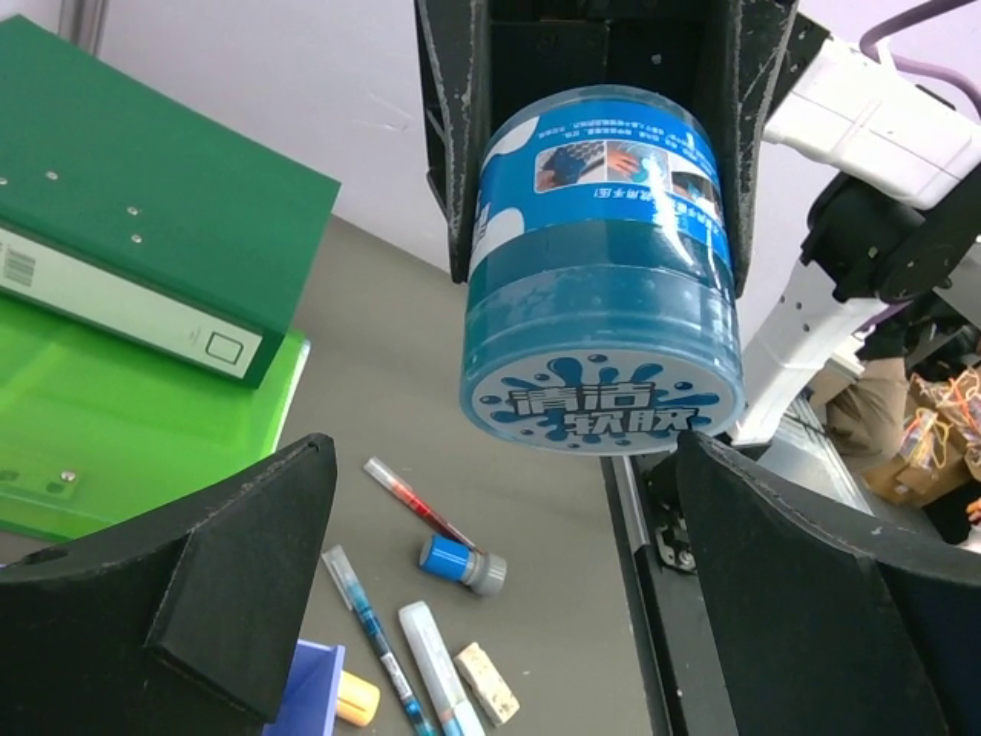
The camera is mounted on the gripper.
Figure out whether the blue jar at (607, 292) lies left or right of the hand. Right!
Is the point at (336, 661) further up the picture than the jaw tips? No
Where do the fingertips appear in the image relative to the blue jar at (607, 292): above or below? Below
